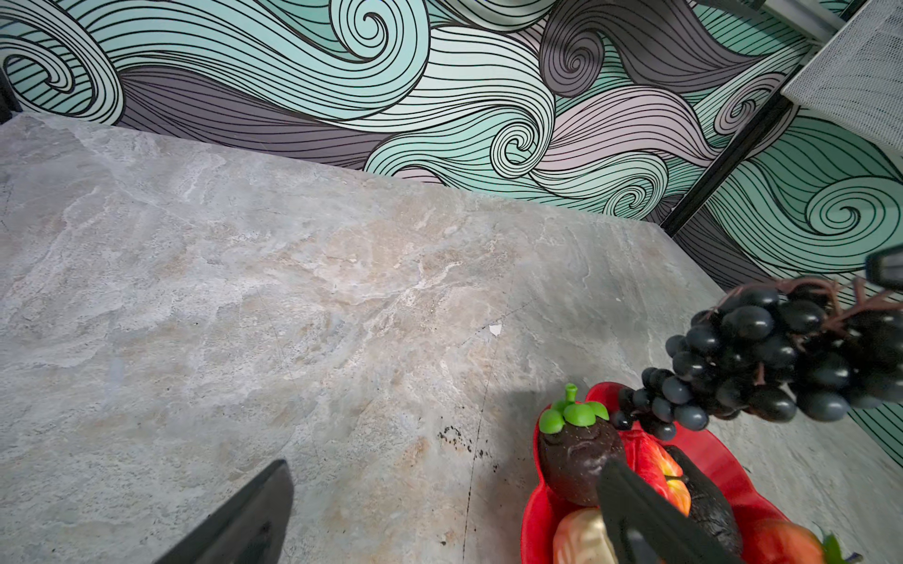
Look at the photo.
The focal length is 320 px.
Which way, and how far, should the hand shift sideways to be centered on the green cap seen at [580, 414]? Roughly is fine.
Approximately 0.10 metres right.

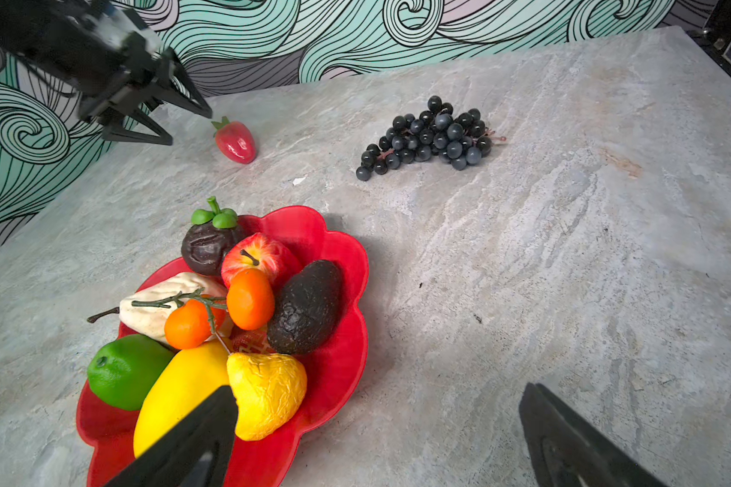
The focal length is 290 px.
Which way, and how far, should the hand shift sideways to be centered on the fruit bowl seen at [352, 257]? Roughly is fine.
Approximately 0.02 metres left.

